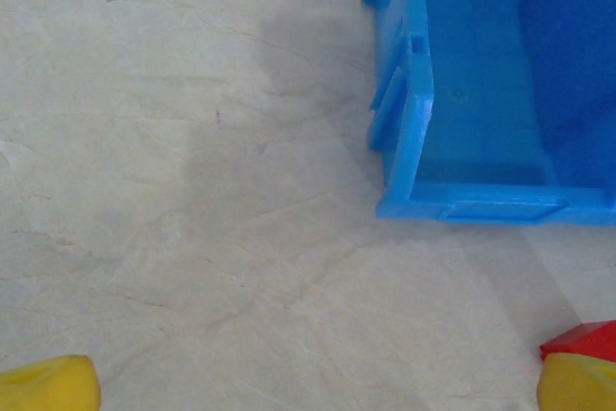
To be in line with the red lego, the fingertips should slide 174 millimeters to the right.
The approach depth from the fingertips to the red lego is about 138 millimeters.
